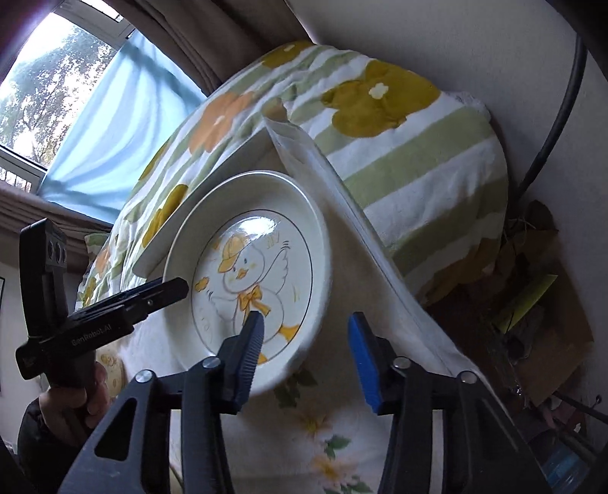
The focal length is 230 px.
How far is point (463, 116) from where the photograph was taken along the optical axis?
266mm

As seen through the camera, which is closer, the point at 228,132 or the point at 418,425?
the point at 418,425

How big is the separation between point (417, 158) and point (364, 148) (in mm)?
92

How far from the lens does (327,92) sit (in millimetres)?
439

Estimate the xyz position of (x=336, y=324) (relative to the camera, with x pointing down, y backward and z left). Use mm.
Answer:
(39, -136, -19)

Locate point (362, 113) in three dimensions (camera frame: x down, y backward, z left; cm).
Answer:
(-28.1, -37.5, -11.2)

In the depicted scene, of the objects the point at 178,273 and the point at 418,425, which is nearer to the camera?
the point at 418,425

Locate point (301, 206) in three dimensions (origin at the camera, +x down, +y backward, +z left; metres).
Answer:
(-0.034, -0.146, 0.002)

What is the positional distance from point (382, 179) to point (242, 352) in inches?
12.77

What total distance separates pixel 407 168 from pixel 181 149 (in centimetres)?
74.9

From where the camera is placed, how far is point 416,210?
1.004 feet

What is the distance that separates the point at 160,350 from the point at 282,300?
0.587 ft

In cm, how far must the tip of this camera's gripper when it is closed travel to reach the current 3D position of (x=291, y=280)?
3.4

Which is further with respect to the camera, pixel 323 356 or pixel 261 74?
pixel 261 74

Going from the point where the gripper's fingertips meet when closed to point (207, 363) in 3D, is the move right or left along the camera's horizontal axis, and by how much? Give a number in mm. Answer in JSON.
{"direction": "left", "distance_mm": 37}

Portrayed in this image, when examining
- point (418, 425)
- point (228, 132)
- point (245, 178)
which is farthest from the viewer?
point (228, 132)

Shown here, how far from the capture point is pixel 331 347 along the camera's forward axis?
5.26 inches

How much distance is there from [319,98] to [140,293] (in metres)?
0.52

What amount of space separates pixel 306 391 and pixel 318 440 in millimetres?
37

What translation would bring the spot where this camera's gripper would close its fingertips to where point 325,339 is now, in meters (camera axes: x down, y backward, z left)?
(0.012, -0.008, -0.012)

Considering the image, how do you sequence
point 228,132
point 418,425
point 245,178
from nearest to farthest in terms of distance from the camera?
point 418,425 → point 245,178 → point 228,132

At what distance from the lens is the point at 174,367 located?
0.653 ft

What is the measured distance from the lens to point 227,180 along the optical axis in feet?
0.58

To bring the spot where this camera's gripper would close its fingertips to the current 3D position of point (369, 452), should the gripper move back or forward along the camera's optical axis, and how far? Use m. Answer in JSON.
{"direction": "back", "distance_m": 0.028}

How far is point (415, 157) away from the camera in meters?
0.31

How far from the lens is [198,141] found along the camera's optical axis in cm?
64.6

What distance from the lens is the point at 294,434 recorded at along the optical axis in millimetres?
126
